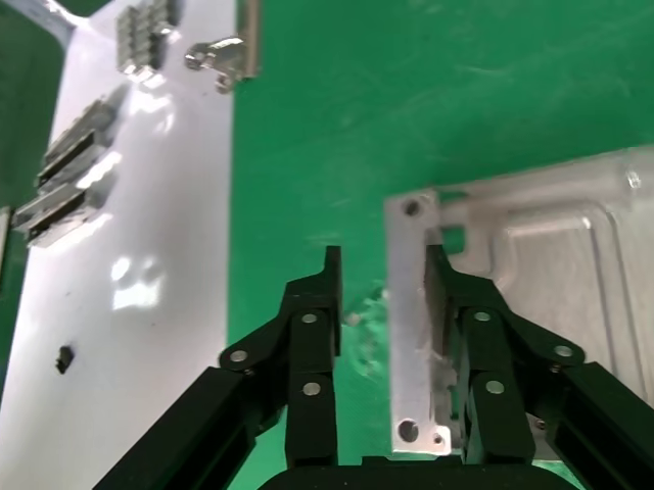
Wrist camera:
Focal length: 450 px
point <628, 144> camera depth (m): 0.185
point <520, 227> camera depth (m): 0.197
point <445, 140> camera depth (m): 0.233
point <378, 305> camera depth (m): 0.226
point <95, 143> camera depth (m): 0.567
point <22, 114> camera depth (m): 2.408
